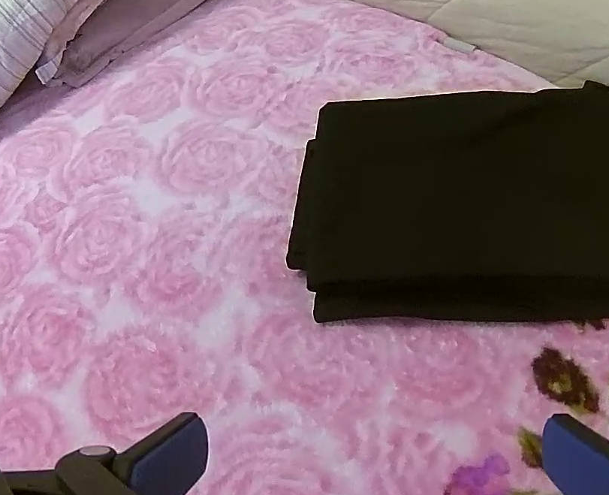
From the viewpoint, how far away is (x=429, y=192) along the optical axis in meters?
0.48

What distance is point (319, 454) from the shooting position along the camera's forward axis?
1.317 feet

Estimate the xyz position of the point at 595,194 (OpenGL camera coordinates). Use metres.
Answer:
(0.262, 0.053, -0.459)

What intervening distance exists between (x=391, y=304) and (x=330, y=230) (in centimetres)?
8.5

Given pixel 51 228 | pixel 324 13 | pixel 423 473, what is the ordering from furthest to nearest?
pixel 324 13, pixel 51 228, pixel 423 473

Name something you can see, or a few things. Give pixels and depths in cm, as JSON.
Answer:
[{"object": "black garment", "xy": [495, 212], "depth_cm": 46.1}, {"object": "pink rose-patterned bed cover", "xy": [85, 287], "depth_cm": 55.5}]

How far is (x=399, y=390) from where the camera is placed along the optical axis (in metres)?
0.42

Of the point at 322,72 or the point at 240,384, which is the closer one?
the point at 240,384

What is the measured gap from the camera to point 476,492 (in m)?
0.36

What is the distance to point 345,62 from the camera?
28.35 inches

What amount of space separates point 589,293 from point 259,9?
2.239ft

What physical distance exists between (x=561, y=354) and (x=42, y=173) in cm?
64.9

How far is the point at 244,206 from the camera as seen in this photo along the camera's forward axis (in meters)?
0.58

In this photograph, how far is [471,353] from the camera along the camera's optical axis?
0.43 metres

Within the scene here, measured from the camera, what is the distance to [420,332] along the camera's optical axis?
1.479 feet

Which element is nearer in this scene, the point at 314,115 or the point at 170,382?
the point at 170,382

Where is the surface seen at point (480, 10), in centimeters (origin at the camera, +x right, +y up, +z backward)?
(21.8, 31.0, -65.1)

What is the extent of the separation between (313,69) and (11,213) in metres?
0.44
